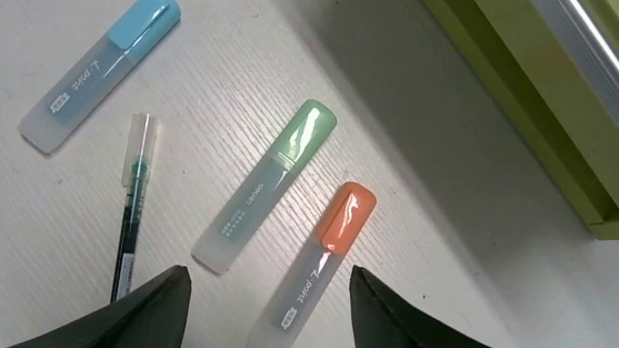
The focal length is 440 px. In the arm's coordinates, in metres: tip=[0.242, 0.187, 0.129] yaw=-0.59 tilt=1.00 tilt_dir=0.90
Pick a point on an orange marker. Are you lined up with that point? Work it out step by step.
Orange marker: at (286, 314)
Going straight down, the gripper lands at: (253, 275)
Gap right in the picture ≈ 0.019 m
Gap up in the picture ≈ -0.022 m
Picture right, in the arm's axes = (cos(yaw), sin(yaw)) = (cos(-0.59), sin(-0.59)) = (0.831, -0.556)
Picture up, in the arm's axes = (-sin(yaw), cos(yaw)) = (0.556, 0.831)
Move = gap right × picture right + gap up × picture up = 0.019 × (0.831, -0.556) + (-0.022) × (0.556, 0.831) = (0.004, -0.029) m
Target = tip + move = (0.242, 0.187) + (0.004, -0.029) = (0.246, 0.158) m
Length of the move = √(0.004² + (-0.029)²) = 0.029 m
Lined up (within 0.02 m)? 0.029 ≥ 0.02, so no
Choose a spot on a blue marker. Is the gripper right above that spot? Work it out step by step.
Blue marker: at (133, 36)
Going straight down, the gripper lands at: (253, 275)
Gap right in the picture ≈ -0.072 m
Gap up in the picture ≈ 0.136 m
Picture right, in the arm's axes = (cos(yaw), sin(yaw)) = (cos(-0.59), sin(-0.59)) = (0.831, -0.556)
Picture up, in the arm's axes = (-sin(yaw), cos(yaw)) = (0.556, 0.831)
Move = gap right × picture right + gap up × picture up = -0.072 × (0.831, -0.556) + 0.136 × (0.556, 0.831) = (0.016, 0.153) m
Target = tip + move = (0.242, 0.187) + (0.016, 0.153) = (0.258, 0.340) m
Length of the move = √(0.016² + 0.153²) = 0.154 m
Lined up (within 0.02 m)? 0.154 ≥ 0.02, so no
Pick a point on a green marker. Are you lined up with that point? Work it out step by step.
Green marker: at (313, 122)
Going straight down, the gripper lands at: (253, 275)
Gap right in the picture ≈ 0.033 m
Gap up in the picture ≈ 0.091 m
Picture right, in the arm's axes = (cos(yaw), sin(yaw)) = (cos(-0.59), sin(-0.59)) = (0.831, -0.556)
Picture up, in the arm's axes = (-sin(yaw), cos(yaw)) = (0.556, 0.831)
Move = gap right × picture right + gap up × picture up = 0.033 × (0.831, -0.556) + 0.091 × (0.556, 0.831) = (0.078, 0.057) m
Target = tip + move = (0.242, 0.187) + (0.078, 0.057) = (0.320, 0.244) m
Length of the move = √(0.078² + 0.057²) = 0.097 m
Lined up (within 0.02 m)? 0.097 ≥ 0.02, so no
